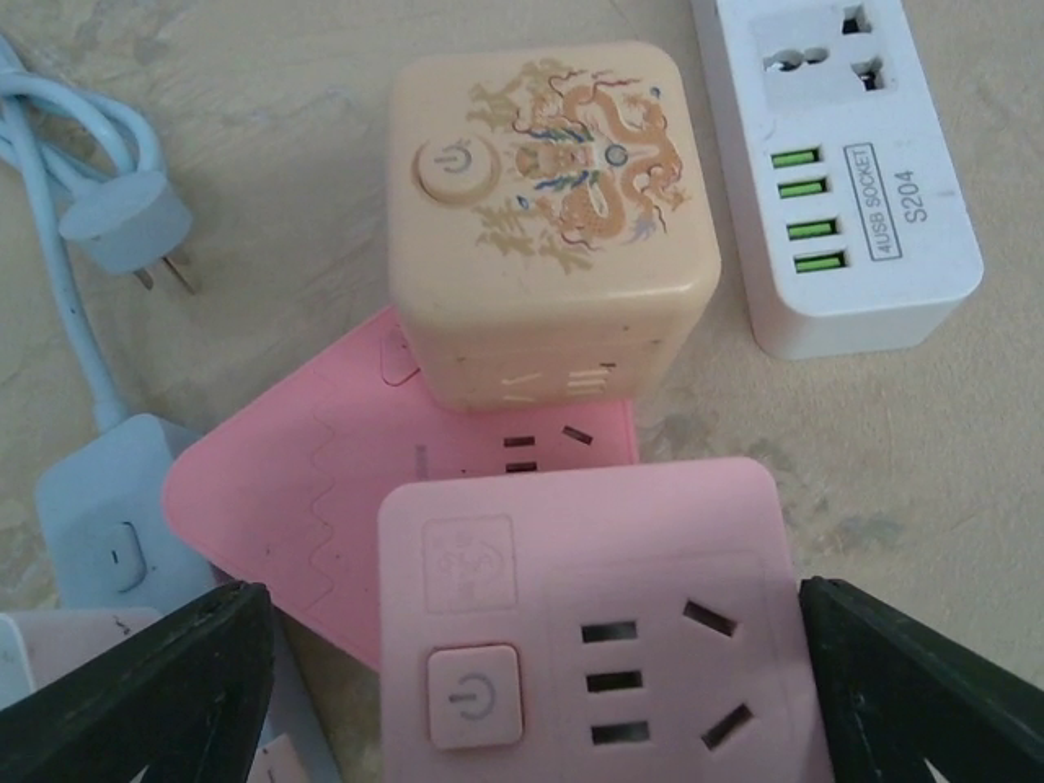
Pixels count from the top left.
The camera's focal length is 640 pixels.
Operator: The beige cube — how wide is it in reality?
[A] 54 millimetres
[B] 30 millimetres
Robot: [A] 54 millimetres
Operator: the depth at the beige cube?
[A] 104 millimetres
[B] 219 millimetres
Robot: [A] 104 millimetres
